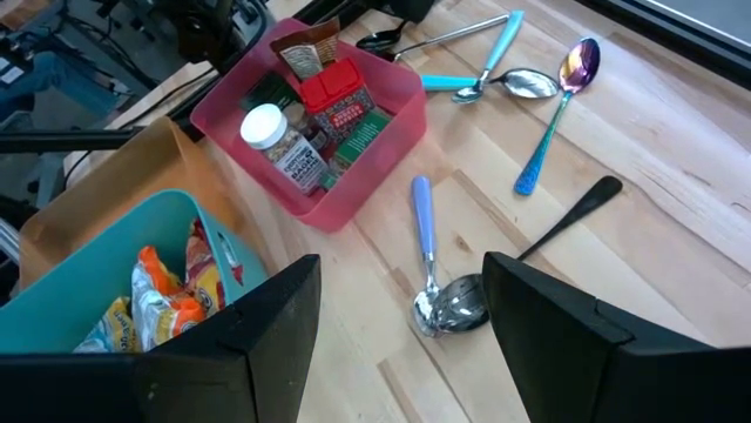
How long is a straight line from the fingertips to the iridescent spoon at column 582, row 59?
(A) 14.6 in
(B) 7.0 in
A

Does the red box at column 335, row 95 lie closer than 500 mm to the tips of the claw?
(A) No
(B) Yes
B

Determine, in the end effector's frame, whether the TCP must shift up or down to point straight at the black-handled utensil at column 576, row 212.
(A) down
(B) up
A

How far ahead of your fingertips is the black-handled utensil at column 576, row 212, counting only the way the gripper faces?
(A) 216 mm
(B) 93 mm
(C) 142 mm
A

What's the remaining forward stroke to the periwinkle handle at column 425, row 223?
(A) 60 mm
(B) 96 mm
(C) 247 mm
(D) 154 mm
C

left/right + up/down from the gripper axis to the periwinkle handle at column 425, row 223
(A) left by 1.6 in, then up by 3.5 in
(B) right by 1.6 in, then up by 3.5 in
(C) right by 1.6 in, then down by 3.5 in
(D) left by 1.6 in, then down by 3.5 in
C

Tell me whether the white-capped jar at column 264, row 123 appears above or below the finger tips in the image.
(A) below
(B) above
B

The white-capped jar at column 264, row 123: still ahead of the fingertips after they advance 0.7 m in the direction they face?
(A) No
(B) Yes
A

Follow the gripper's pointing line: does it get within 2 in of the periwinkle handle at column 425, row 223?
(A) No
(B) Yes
A

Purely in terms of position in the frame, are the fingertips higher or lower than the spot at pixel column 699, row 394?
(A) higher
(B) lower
A

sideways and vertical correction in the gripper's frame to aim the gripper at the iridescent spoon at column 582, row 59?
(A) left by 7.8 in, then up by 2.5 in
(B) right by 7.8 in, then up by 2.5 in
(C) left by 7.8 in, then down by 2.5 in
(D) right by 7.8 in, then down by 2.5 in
B

